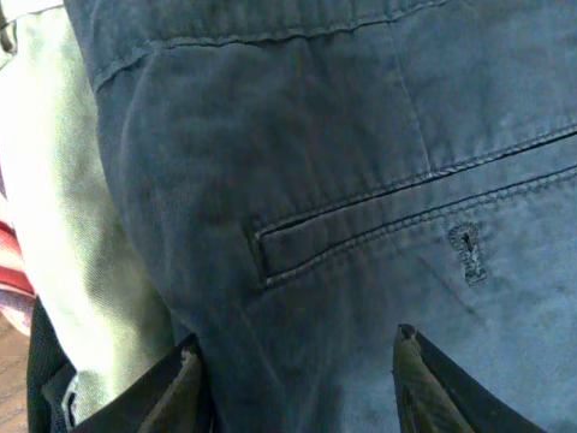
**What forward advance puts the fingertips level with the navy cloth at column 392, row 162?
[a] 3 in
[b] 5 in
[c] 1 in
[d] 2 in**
[d] 2 in

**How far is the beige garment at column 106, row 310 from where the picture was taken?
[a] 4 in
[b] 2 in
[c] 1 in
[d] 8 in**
[a] 4 in

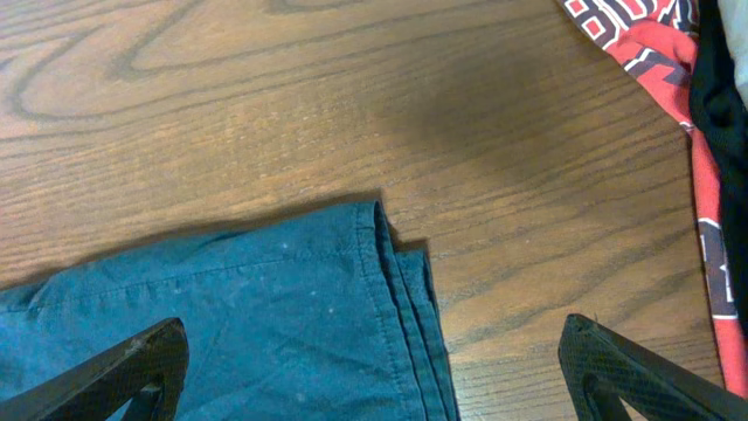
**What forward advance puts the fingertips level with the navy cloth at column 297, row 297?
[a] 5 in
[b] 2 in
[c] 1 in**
[a] 5 in

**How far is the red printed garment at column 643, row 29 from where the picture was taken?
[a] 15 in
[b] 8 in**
[b] 8 in

